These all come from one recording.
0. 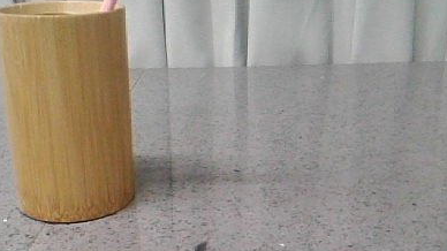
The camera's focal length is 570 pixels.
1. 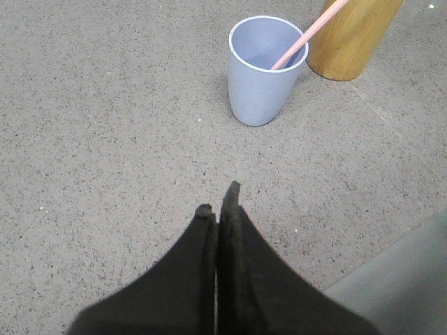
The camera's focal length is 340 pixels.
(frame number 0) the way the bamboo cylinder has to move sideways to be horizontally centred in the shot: right.
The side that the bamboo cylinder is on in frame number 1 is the right.
